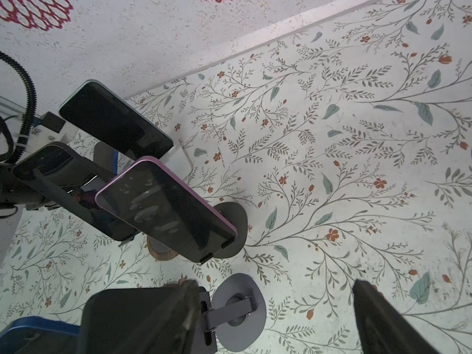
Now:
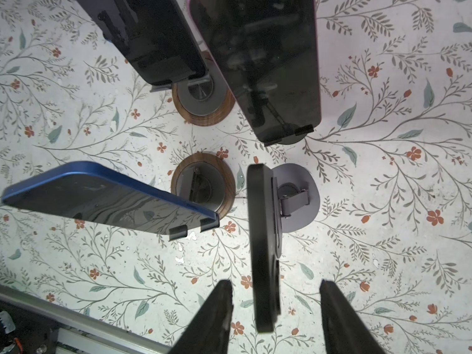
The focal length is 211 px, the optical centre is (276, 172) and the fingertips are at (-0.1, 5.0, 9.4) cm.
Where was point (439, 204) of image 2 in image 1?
[372, 278]
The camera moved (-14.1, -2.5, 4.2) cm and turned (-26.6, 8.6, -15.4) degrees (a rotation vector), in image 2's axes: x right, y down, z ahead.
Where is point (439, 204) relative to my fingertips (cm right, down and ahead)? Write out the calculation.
Same point in image 1: (372, 278)
Lens distortion: small
With the camera's turn undone = (372, 278) rotated by (26.6, -8.6, 15.4) degrees = (313, 185)
Parallax in x = 313 - 439 = -126 px
Pixels from centre = 313 - 276 = 37 px
Depth = (focal length * move right - pixels from centre * move ahead) / parallax = (211 * (-14.1) - 37 * 4.2) / (-126) = (-2975.1 - 155.4) / (-126) = -3130.5 / (-126) = 24.8 cm
Right of the camera: about 19.2 cm
Down from the camera: about 3.6 cm
From the fingertips = (right, down, depth) - fingertips = (19.2, 3.6, 24.8) - (-0.1, 5.0, 9.4) = (19.3, -1.4, 15.4) cm
Between the fingers? no
